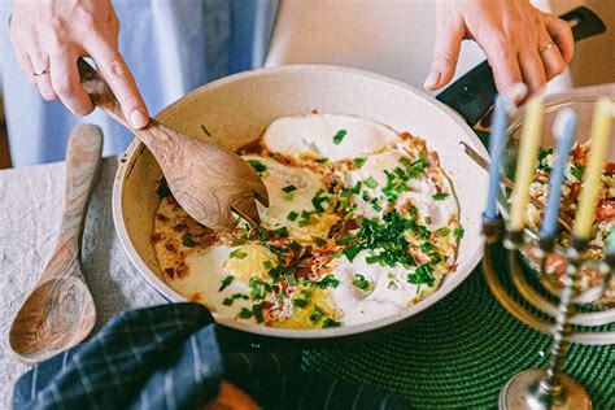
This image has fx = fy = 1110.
Operator: Is the frying pan at (300, 96) more in the foreground than the wooden spoon on table at (61, 273)?
[1] No [2] Yes
Robot: 1
Operator: For the wooden spatula at (191, 165) and the yellow taper candle at (593, 170), which is farther from the camera?
[1] the yellow taper candle [2] the wooden spatula
Robot: 2
Operator: Let me know whether the surface at (347, 221) is farther from the camera than 50 inches.
[1] Yes [2] No
Robot: 2
Operator: Depth of the surface at (83, 139) from the viewer?
[1] 5.3 inches [2] 10.2 inches [3] 37.7 inches [4] 19.6 inches
Robot: 3
Operator: What's the straight distance from the yellow taper candle at (593, 170) over to the frying pan at (300, 96)?
[1] 3.7 inches [2] 15.7 inches [3] 7.6 inches
Robot: 2
Operator: The surface at (343, 120) — depth?
[1] 26.9 inches [2] 56.1 inches [3] 38.8 inches [4] 80.9 inches
Robot: 3
Operator: Along the viewing direction, how far away is the surface at (312, 118)?
[1] 22.8 inches [2] 38.9 inches [3] 13.3 inches [4] 7.8 inches
Robot: 2
